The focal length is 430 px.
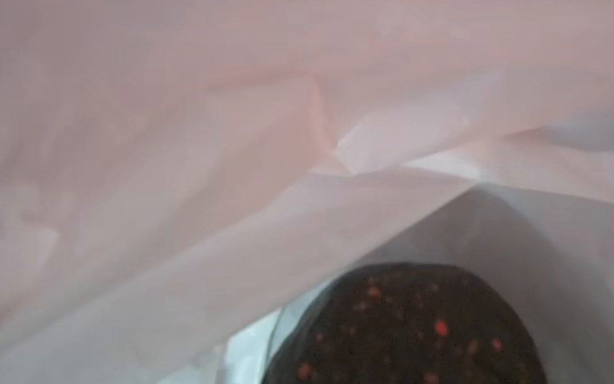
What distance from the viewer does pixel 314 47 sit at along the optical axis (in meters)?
0.131

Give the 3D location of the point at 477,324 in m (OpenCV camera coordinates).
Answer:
(0.029, 0.021, 0.070)

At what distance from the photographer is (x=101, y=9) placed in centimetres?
19.4

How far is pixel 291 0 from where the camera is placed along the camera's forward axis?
138 millimetres

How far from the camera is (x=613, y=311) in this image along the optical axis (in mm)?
81

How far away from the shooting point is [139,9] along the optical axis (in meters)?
0.180

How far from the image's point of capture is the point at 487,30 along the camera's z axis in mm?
101

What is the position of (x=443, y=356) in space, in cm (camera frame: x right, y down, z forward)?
(2.2, 2.4, 6.6)

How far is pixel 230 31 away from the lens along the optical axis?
152 millimetres

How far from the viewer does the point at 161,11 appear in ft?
0.565

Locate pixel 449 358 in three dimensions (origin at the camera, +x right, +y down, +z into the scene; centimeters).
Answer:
(2.3, 2.5, 6.6)

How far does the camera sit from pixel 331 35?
5.05 inches

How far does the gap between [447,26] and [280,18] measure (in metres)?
0.056
